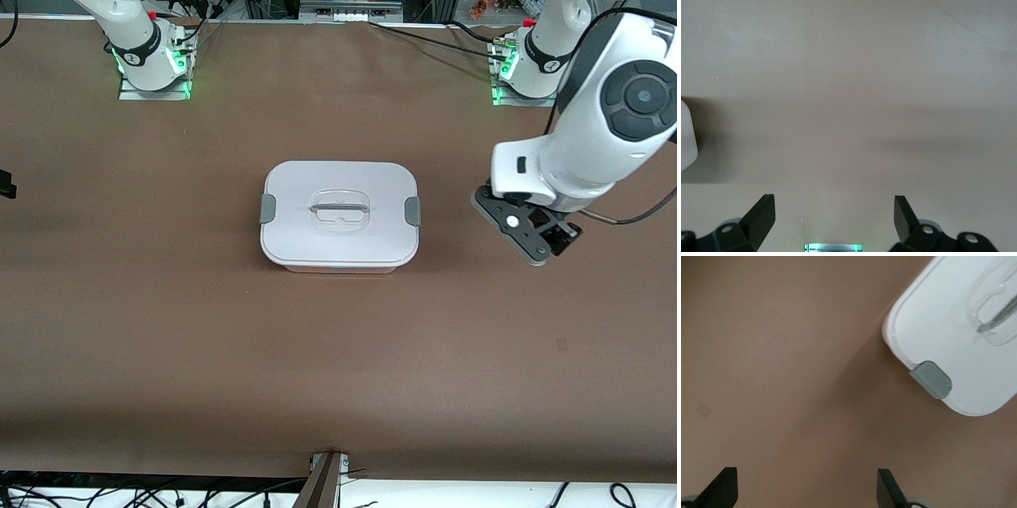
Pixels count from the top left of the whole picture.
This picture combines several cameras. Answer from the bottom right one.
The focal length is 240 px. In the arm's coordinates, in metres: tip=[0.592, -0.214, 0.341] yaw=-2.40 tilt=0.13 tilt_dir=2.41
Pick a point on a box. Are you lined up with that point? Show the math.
Box: pixel (956, 327)
Where the gripper would land: (816, 379)
Gap right in the picture: about 0.206 m
Gap up in the picture: about 0.100 m
Picture right, in the arm's axes = (cos(yaw), sin(yaw)) = (cos(-2.40), sin(-2.40)) = (-0.737, -0.675)
Picture up, in the arm's axes = (-sin(yaw), cos(yaw)) = (0.675, -0.737)
Move = gap right * picture right + gap up * picture up = 0.206 * (-0.737, -0.675) + 0.100 * (0.675, -0.737) = (-0.084, -0.213) m
Target = tip + move = (0.592, -0.214) + (-0.084, -0.213) = (0.508, -0.427) m
Length of the move = sqrt((-0.084)^2 + (-0.213)^2) = 0.229 m
Lined up (within 0.02 m)? 0.229 >= 0.02, so no
